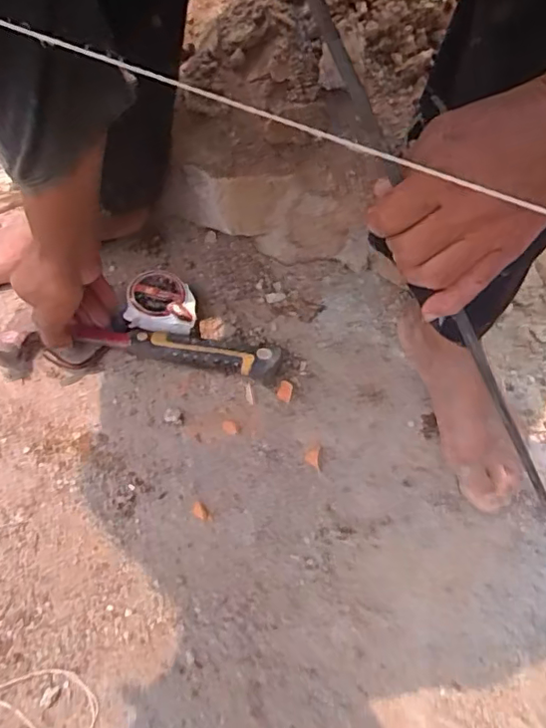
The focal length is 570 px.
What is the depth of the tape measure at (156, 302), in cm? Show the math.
Endpoints: (123, 313), (197, 313)
Real size ~ 8.1 cm
Apparent size = 197 - 123 = 74 px
Depth = focal length * real size / apparent size = 570 * 8.1 / 74 = 62.4 cm
